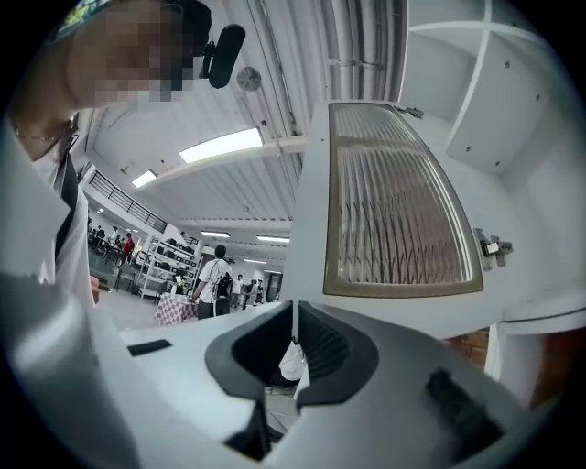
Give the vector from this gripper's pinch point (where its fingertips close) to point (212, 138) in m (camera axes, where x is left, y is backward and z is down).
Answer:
(0.871, -1.068, -1.079)

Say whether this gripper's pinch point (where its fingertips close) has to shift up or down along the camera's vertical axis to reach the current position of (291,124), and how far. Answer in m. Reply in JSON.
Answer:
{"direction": "up", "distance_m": 1.315}

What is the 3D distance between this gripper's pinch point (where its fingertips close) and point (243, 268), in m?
4.729

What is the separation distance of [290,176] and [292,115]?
922mm

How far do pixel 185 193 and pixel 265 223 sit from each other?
2187 millimetres

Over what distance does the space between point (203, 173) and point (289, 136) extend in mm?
1801

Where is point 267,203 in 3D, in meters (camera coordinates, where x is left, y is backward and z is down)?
(0.578, -2.868, -0.658)

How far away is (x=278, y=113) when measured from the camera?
1.213m

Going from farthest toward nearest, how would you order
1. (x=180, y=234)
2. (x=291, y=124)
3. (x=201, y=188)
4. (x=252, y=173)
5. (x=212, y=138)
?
(x=180, y=234) → (x=201, y=188) → (x=252, y=173) → (x=291, y=124) → (x=212, y=138)

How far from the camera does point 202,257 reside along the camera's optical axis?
393.9cm

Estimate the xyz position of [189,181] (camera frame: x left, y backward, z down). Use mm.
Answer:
(2237, -2398, -1119)

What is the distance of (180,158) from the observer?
184.0 centimetres

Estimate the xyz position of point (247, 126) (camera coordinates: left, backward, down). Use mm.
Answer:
(578, -1390, -1319)

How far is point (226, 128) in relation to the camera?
1.418 metres

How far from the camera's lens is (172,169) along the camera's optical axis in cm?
189.1

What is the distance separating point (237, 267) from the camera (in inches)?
172.73

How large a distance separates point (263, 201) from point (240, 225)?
1.212 m

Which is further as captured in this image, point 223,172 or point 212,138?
point 223,172

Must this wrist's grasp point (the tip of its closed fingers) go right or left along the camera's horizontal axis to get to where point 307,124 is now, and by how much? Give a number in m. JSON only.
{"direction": "right", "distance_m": 0.142}

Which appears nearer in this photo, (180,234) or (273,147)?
(273,147)

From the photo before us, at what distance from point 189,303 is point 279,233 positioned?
253.5 centimetres

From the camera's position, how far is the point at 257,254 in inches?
169.42

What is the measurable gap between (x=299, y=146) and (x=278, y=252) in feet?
10.486

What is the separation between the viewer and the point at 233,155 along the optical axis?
1522 mm

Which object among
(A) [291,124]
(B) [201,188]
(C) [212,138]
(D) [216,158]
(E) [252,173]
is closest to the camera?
(C) [212,138]

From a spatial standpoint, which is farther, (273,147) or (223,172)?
(223,172)

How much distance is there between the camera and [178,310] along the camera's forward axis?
61.16 inches
